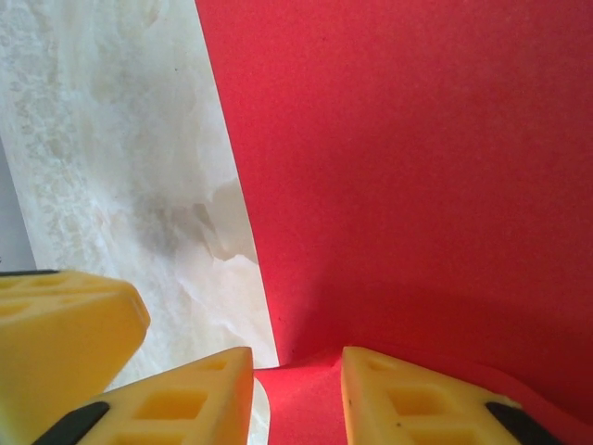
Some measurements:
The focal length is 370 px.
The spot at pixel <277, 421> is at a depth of one hundred twenty millimetres.
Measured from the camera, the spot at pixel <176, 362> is one hundred eighty-five millimetres away.
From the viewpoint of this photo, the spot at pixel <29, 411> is seventy-five millimetres away.
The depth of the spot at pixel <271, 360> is one hundred twenty-one millimetres.
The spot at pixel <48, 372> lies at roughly eighty millimetres from the camera.
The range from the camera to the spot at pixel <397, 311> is seventy-nine millimetres.
